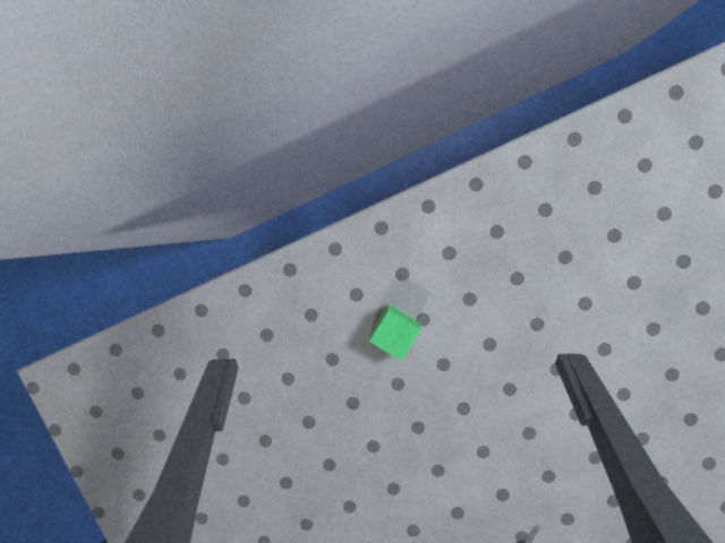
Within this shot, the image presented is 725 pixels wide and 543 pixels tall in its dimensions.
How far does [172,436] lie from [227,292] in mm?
163

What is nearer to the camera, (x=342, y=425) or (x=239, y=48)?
(x=239, y=48)

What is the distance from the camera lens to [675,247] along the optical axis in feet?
1.49

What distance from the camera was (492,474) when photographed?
1.587 feet

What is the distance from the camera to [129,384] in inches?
19.31

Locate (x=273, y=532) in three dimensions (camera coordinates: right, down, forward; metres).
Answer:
(-0.093, 0.274, 0.500)

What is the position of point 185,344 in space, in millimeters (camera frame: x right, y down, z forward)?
(-180, 74, 484)

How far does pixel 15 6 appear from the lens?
20.0 cm

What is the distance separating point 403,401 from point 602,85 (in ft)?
3.98

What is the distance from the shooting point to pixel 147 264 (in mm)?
1412

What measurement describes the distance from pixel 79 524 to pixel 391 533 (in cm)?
146.6

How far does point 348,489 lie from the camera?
0.49 metres

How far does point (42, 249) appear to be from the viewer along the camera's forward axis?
59.2cm

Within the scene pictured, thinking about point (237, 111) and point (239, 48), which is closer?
point (239, 48)

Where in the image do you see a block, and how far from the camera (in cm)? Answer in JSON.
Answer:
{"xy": [394, 332], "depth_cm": 43.8}

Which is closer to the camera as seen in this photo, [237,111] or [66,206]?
[237,111]

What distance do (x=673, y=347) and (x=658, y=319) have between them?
0.03 metres

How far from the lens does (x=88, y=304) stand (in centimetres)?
143.2
